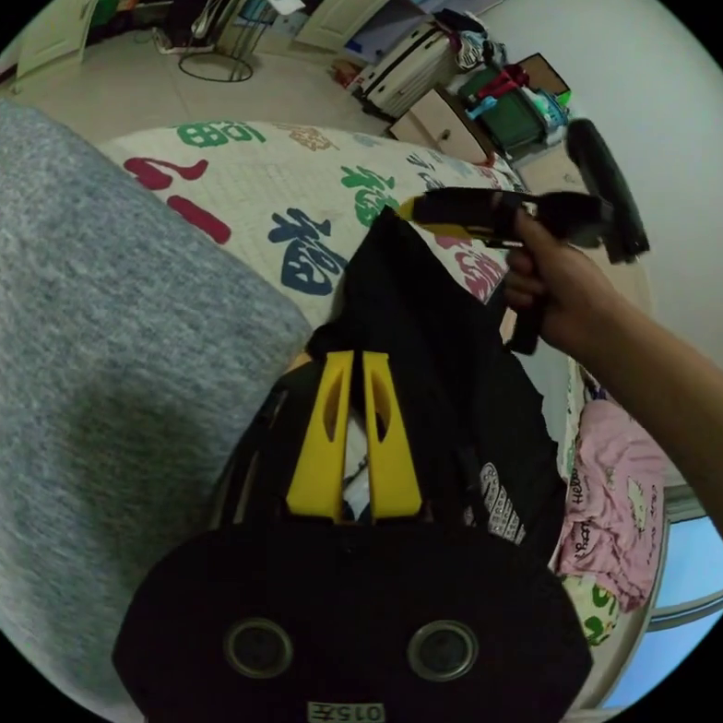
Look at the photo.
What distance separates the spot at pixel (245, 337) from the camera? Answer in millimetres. 82 mm.
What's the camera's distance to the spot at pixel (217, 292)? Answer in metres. 0.075 m.
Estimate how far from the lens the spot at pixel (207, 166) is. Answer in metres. 0.145 m.
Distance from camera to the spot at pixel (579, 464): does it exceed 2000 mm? Nope.
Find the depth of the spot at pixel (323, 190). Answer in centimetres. 21.9 cm.
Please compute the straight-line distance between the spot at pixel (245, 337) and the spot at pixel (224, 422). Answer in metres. 0.030 m.
